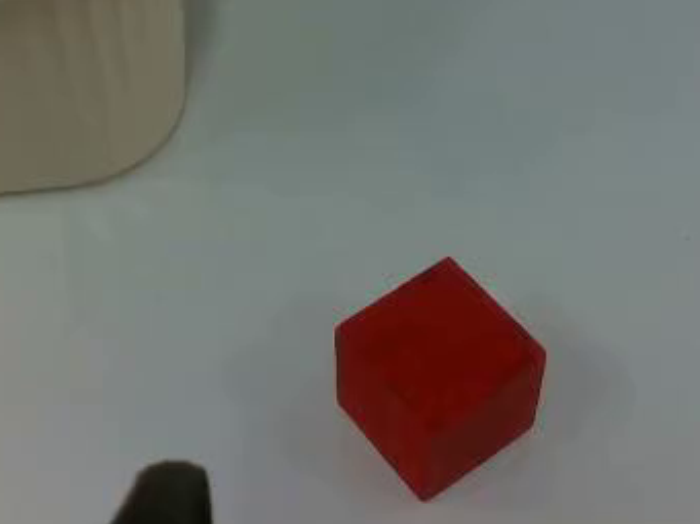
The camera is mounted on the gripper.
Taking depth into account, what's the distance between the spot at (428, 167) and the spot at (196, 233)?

0.099 meters

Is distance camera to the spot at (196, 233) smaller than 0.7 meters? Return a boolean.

true

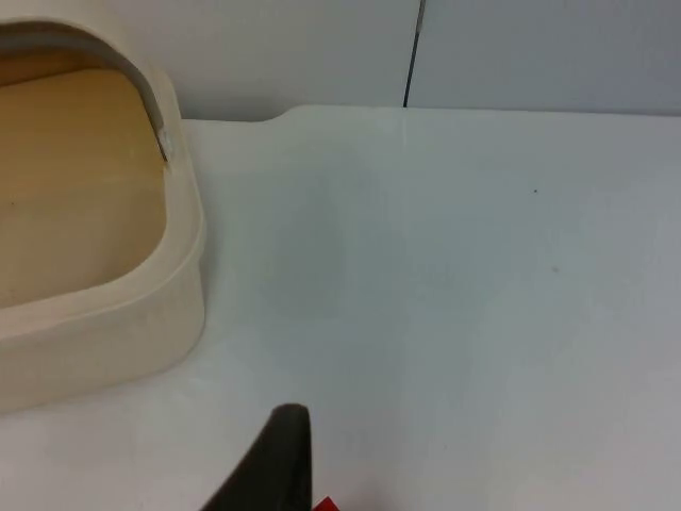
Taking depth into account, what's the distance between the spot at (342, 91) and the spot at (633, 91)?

0.315 meters

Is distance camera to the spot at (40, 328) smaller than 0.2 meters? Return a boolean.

false

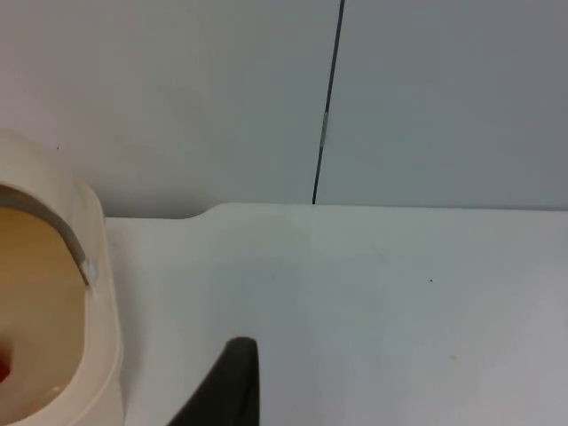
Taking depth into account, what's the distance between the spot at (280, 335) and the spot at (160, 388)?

0.128 meters

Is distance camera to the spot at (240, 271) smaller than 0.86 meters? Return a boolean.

true

